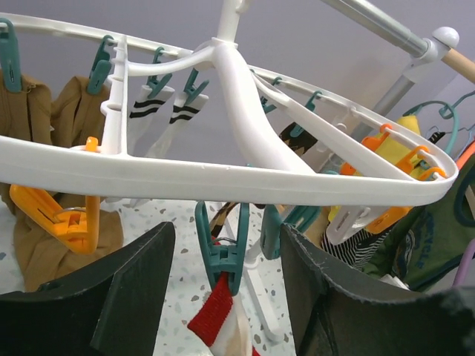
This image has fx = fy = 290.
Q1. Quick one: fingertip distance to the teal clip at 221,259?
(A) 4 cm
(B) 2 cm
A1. B

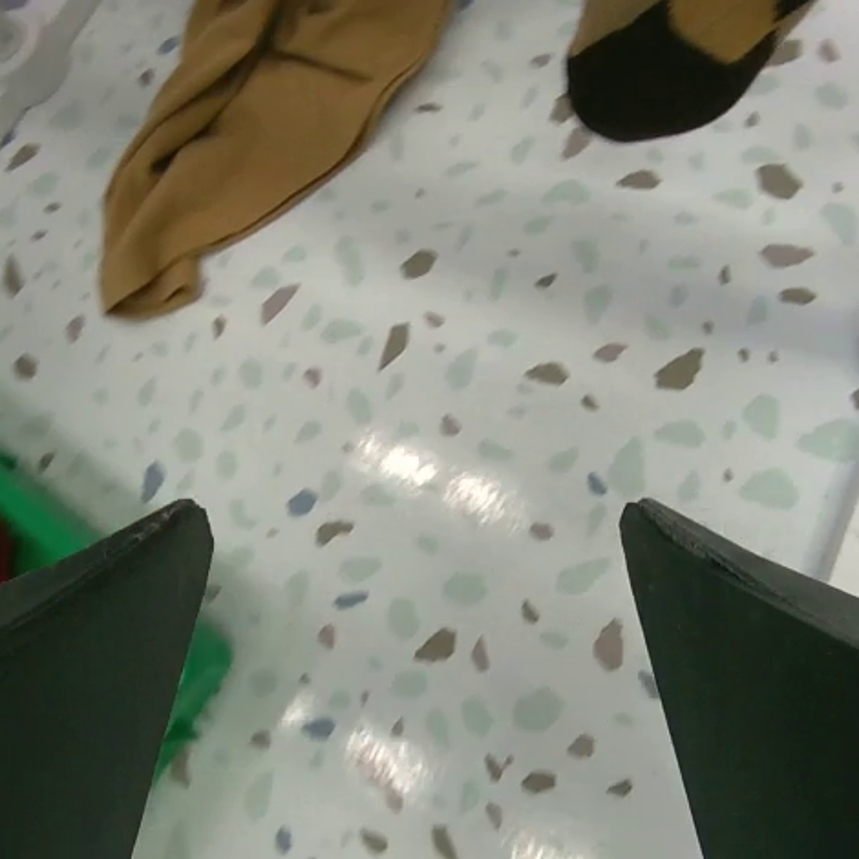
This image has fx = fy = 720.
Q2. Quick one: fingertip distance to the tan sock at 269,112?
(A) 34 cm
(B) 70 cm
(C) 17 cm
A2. A

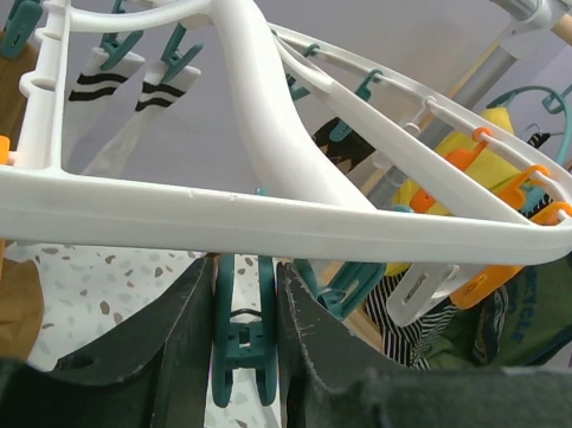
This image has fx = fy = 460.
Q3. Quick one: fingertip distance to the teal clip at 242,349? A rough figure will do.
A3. 3 cm.

